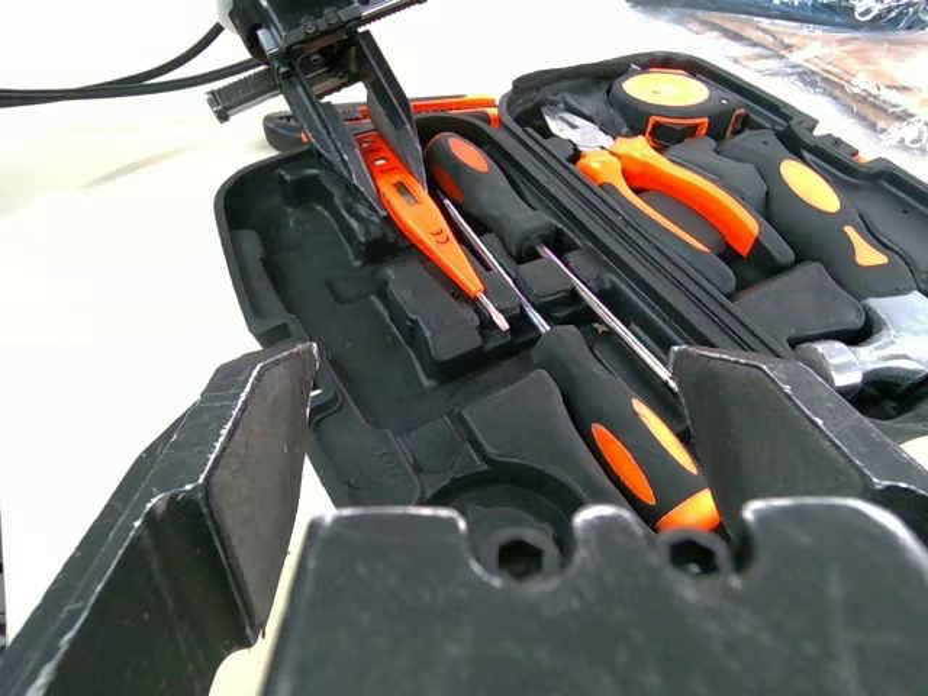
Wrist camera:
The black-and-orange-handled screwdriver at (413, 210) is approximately 16 mm in width.
